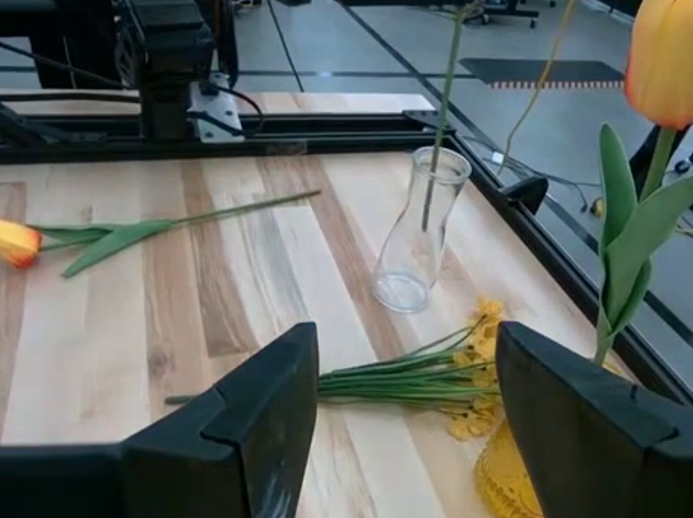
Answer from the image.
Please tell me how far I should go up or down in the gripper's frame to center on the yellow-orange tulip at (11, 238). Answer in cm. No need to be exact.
Down 7 cm
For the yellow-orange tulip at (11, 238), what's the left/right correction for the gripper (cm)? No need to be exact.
Left 30 cm
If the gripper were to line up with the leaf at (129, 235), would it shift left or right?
Left
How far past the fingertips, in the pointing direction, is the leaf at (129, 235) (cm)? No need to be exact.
34 cm
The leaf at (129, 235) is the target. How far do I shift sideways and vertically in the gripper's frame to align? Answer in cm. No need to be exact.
Left 23 cm, down 8 cm
